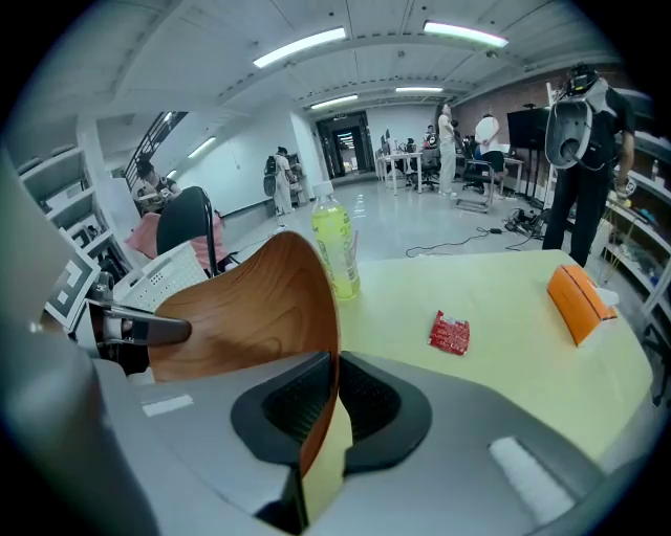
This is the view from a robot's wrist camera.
Of the surface at [450, 340] and the surface at [223, 284], the one with the larger depth is the surface at [450, 340].
The depth of the surface at [245, 289] is sixteen centimetres.
The nearer to the camera, of the surface at [321, 206] and the surface at [358, 264], is the surface at [321, 206].
Of the surface at [381, 248] and the surface at [235, 240], the camera is closer to the surface at [381, 248].
